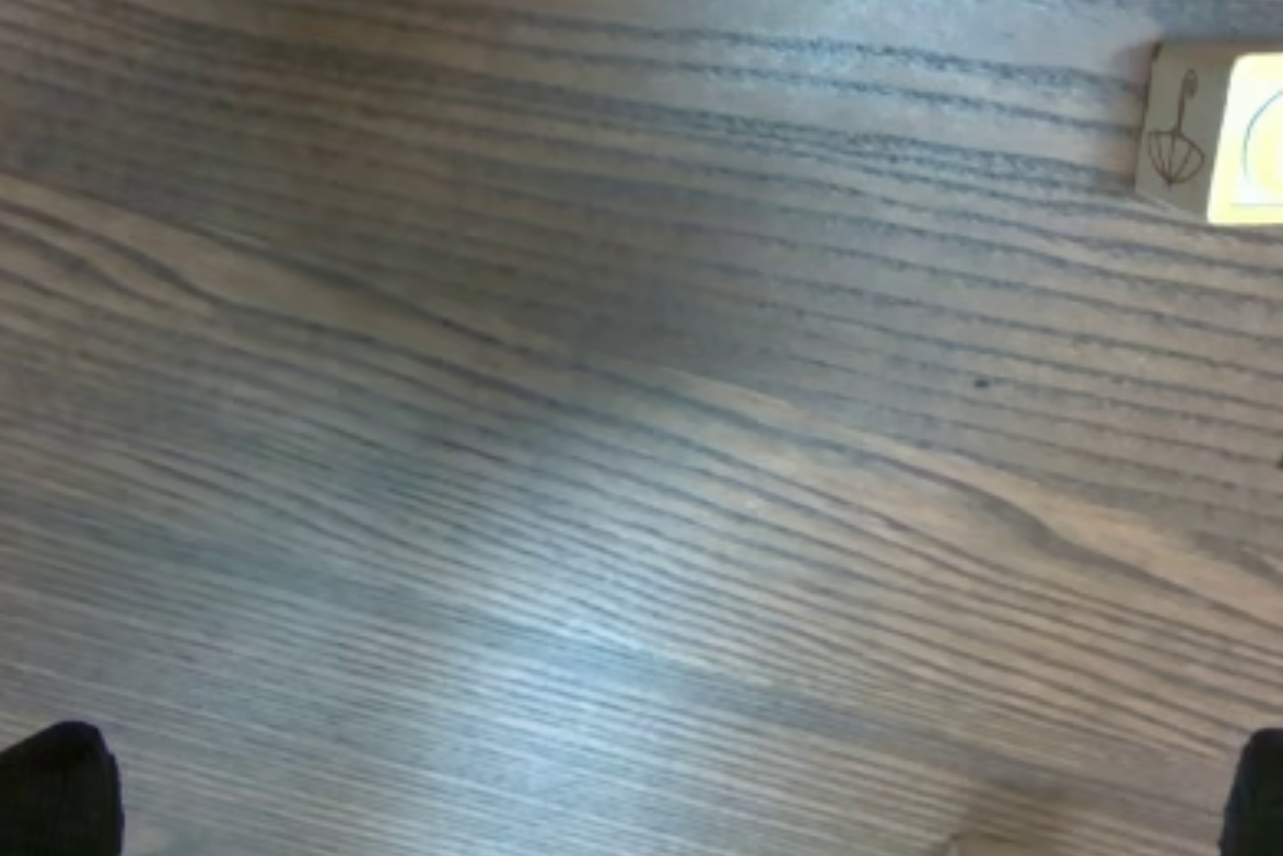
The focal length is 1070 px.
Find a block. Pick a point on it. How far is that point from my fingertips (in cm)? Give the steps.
Where the fingertips would meet: pixel (646, 786), depth ~ 9.5 cm
Block: pixel (1261, 126), depth ~ 18.8 cm
Ahead = object depth - fingertip depth = 18.8 - 9.5 = 9.3 cm
Right of the fingertips ~ 10.8 cm
Down from the fingertips ~ -8.4 cm
Total distance = sqrt(ahead**2 + right**2 + down**2) = sqrt(9.3**2 + 10.8**2 + (-8.4)**2) = 16.5 cm
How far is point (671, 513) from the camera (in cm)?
24.9
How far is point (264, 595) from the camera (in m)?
0.25
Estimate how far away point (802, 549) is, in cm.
25.3
